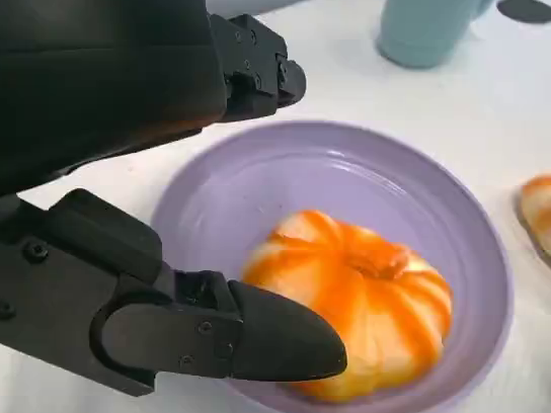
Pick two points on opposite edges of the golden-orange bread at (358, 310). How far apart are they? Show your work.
True size: about 9.9 cm
Edge pixels: (313, 211), (393, 386)
Size in pixels = sqrt((393 - 313)^2 + (386 - 211)^2) = 192 px
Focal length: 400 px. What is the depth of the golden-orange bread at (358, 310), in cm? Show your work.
Distance from the camera = focal length * true size / size in pixels = 400 * 9.9 / 192 = 20.6 cm
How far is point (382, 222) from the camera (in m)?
0.271
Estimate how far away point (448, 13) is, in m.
0.336
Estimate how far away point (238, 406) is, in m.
0.208
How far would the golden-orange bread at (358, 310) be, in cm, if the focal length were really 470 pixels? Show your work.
Distance from the camera = focal length * true size / size in pixels = 470 * 9.9 / 192 = 24.2 cm
